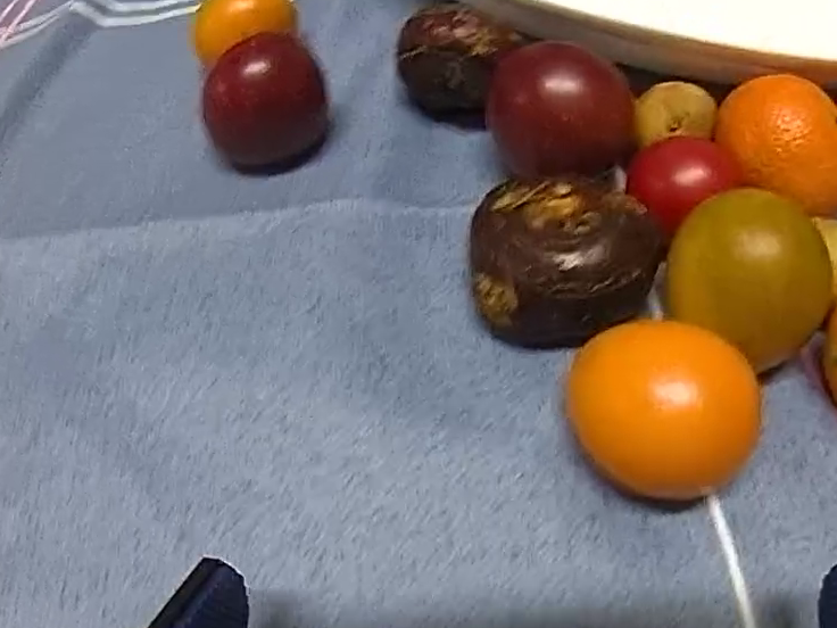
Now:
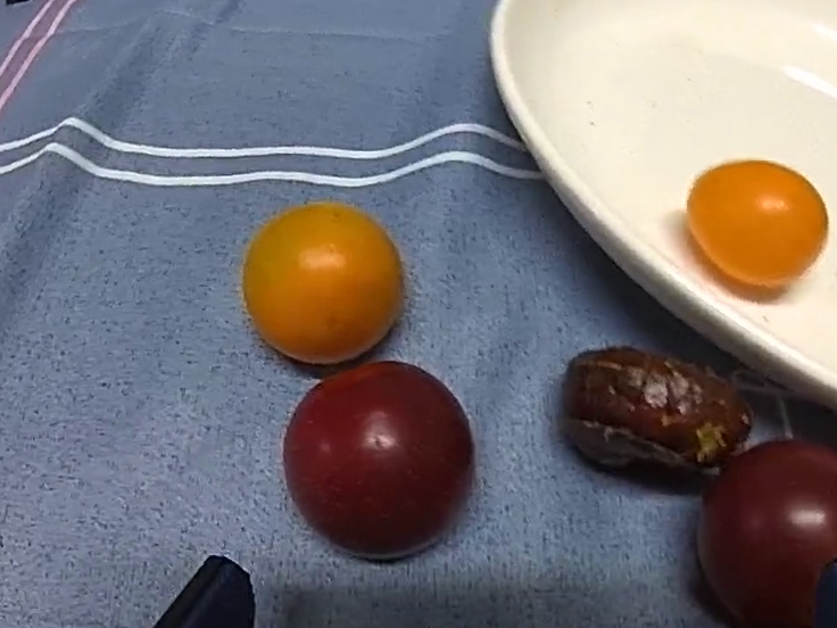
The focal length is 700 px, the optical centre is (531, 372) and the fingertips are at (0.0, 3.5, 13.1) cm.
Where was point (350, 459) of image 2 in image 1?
[238, 79]
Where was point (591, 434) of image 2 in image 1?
[411, 64]
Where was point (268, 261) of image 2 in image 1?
[206, 16]
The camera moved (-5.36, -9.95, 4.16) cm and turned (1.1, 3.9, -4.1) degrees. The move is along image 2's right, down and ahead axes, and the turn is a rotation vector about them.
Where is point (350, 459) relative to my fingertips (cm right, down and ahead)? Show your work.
Same point in image 1: (238, 79)
Lens distortion: too large to triangulate
Estimated depth ≈ 12.2 cm
Right of the camera = (x − centre x) × depth ÷ focal length = (350 − 531) × 12.2 ÷ 700 = -3.2 cm
Down from the camera = (y − centre y) × depth ÷ focal length = (459 − 372) × 12.2 ÷ 700 = 1.5 cm
From the fingertips = (right, down, depth) − fingertips = (-3.2, 1.5, 12.2) − (0.0, 3.5, 13.1) = (-3.2, -2.0, -0.9) cm
Is that point where the fingertips would close? no
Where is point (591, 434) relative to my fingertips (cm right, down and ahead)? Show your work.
Same point in image 1: (411, 64)
Lens distortion: too large to triangulate
Estimated depth ≈ 14.2 cm
Right of the camera = (x − centre x) × depth ÷ focal length = (591 − 531) × 14.2 ÷ 700 = 1.2 cm
Down from the camera = (y − centre y) × depth ÷ focal length = (434 − 372) × 14.2 ÷ 700 = 1.3 cm
From the fingertips = (right, down, depth) − fingertips = (1.2, 1.3, 14.2) − (0.0, 3.5, 13.1) = (1.2, -2.2, 1.1) cm
Is that point where the fingertips would close? no
